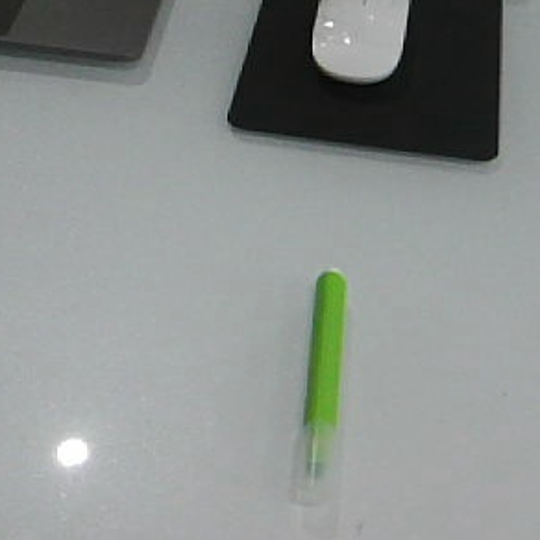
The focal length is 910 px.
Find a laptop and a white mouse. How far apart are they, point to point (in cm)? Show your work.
Laptop: pixel (91, 12), depth ~ 59.4 cm
White mouse: pixel (359, 32), depth ~ 57.3 cm
Gap in the image plane ~ 17.4 cm
Depth gap = 59.4 - 57.3 = 2.1 cm
Total distance = sqrt(gap in the image plane**2 + depth gap**2) = sqrt(17.4**2 + 2.1**2) = 17.5 cm
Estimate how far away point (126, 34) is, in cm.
58.3
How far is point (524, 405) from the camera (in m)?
0.440
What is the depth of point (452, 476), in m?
0.414
